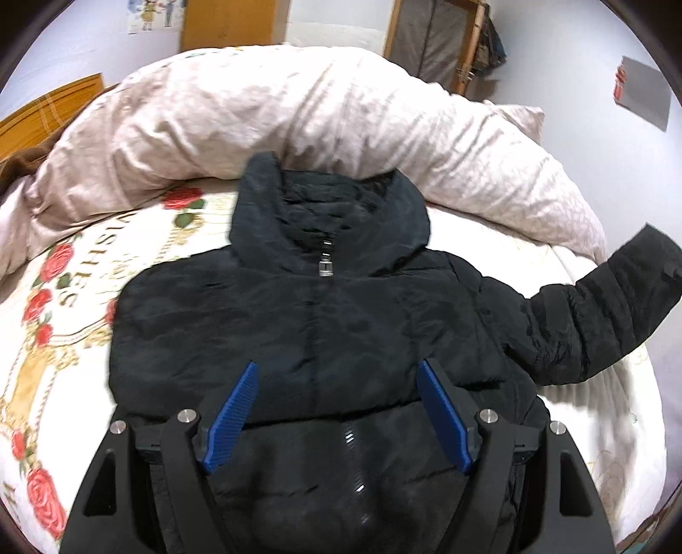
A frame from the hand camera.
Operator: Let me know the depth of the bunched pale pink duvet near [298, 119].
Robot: Its depth is about 40.2 centimeters.
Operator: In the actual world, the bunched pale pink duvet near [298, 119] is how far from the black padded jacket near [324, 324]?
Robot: About 38.7 centimeters, straight-line.
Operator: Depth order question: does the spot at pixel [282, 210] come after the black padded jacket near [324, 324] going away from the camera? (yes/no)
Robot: Yes
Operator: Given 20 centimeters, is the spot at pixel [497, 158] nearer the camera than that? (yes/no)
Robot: No
